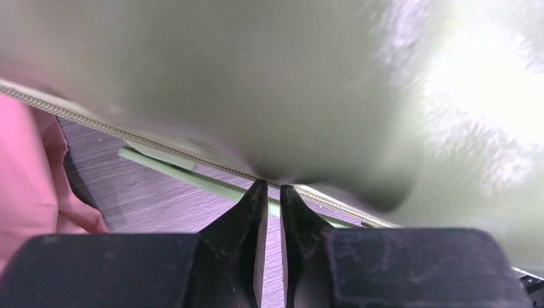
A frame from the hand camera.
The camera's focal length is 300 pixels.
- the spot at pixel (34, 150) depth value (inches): 7.8
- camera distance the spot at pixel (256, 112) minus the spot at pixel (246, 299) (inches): 2.0
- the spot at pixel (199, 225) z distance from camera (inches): 10.9
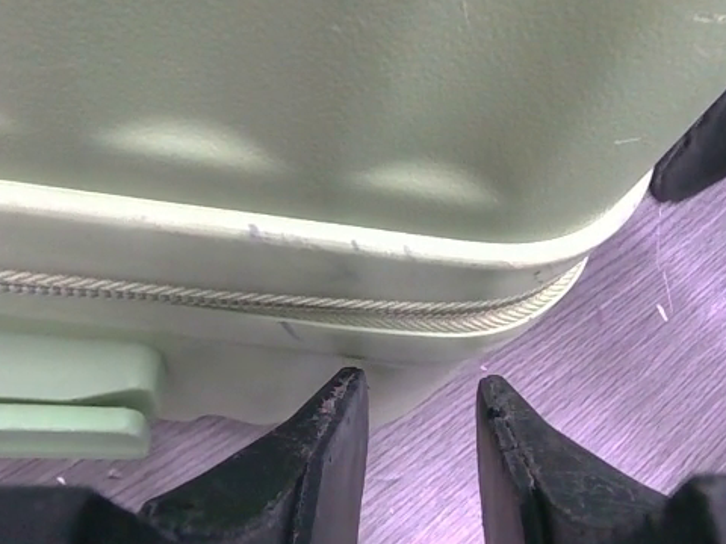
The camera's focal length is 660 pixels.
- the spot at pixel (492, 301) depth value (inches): 4.7
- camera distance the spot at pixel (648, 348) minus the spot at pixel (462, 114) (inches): 7.7
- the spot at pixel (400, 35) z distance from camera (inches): 3.1
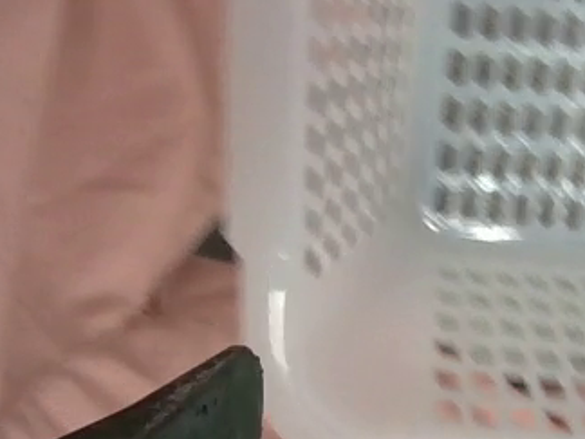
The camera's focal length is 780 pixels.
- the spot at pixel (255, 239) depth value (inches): 7.5
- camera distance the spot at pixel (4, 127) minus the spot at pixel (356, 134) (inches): 3.1
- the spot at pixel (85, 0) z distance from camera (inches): 11.4
